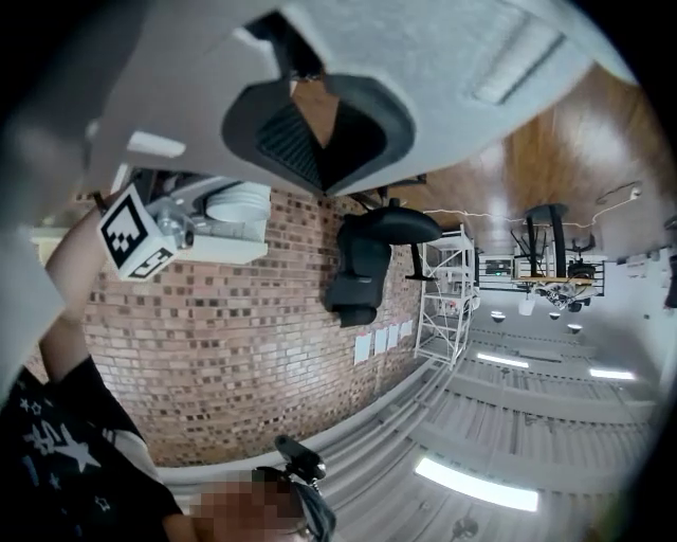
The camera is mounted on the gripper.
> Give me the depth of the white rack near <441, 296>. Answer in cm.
187.5
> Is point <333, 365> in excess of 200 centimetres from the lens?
no
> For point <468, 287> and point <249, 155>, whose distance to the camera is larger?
point <468, 287>
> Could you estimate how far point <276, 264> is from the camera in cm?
93.4
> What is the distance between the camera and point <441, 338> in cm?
242.8
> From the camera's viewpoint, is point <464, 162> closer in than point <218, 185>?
no
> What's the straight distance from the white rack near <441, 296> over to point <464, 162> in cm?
166.7
